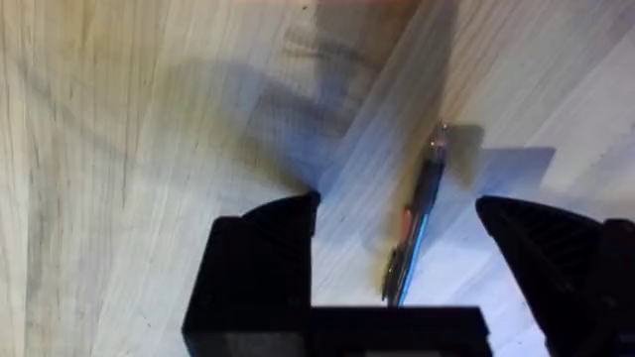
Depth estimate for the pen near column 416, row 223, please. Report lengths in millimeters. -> 211
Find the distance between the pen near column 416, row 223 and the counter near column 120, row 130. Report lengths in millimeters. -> 165
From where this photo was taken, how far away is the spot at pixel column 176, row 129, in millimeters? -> 176
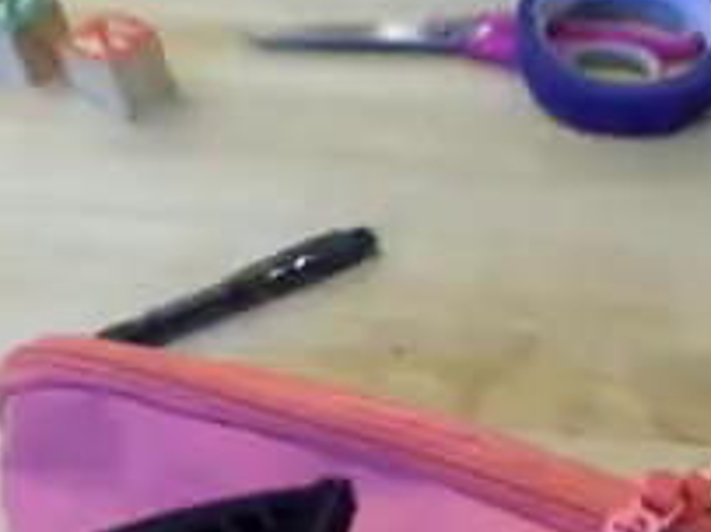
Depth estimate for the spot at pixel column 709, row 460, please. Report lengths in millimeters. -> 420
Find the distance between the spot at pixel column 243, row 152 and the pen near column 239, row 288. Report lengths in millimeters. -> 90
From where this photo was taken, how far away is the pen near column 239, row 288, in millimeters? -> 499
